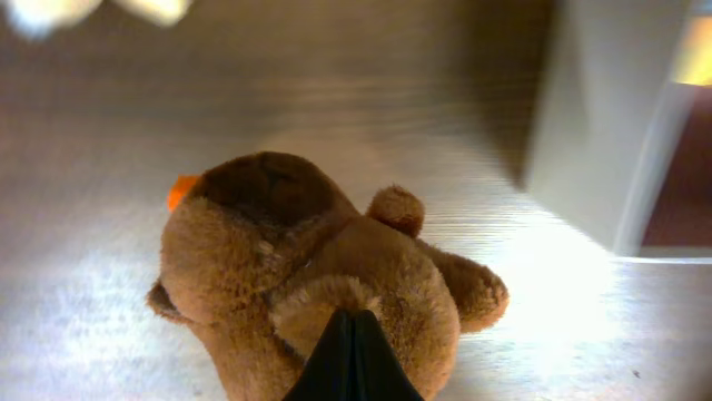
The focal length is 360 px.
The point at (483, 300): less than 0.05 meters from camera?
no

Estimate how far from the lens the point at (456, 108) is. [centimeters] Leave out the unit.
23.3

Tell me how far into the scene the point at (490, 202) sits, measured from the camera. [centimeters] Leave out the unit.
25.7

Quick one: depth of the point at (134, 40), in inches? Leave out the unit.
8.1

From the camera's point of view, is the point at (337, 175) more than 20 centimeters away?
yes

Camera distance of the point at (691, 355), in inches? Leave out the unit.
12.7

